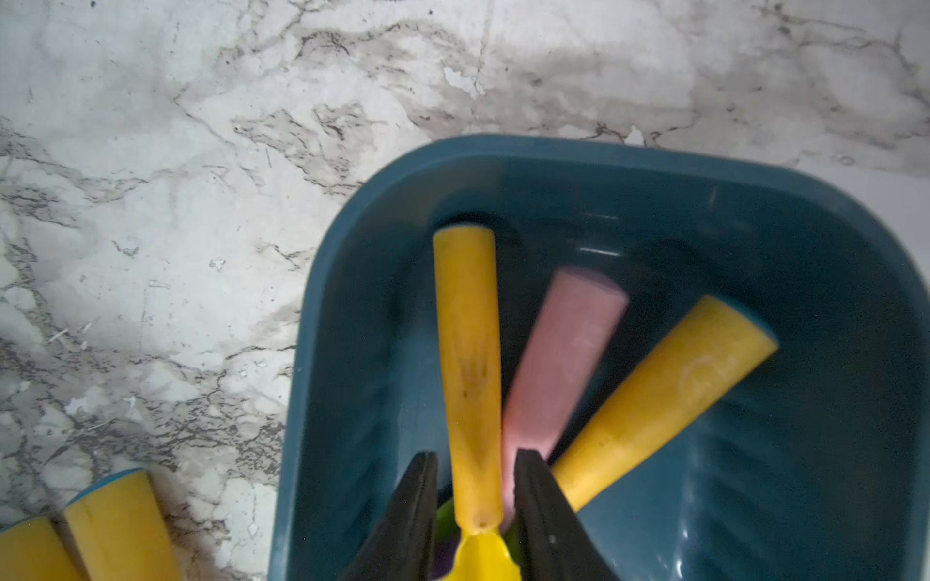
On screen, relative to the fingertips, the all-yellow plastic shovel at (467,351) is higher.
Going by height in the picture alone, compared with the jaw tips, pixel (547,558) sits lower.
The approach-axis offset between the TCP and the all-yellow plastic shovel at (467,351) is 36 mm.
